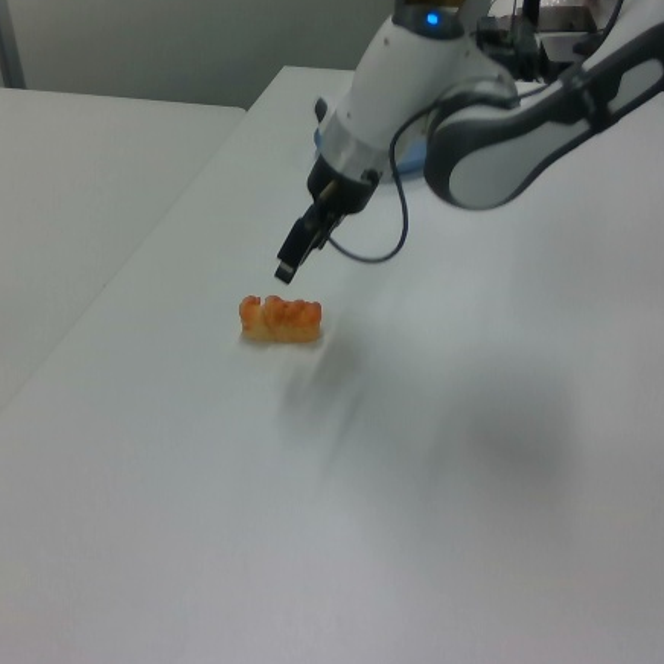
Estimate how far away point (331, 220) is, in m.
1.067
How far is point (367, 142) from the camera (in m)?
0.963
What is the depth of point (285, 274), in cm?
109.3
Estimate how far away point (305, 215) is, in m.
1.072
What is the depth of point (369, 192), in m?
1.025
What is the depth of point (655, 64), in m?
0.813
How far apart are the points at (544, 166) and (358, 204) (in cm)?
22.0
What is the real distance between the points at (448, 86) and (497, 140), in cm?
10.6
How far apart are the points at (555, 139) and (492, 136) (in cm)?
5.7
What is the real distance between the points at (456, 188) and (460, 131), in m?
0.053
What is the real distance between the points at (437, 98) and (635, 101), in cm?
19.0
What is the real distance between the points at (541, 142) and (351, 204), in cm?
23.4
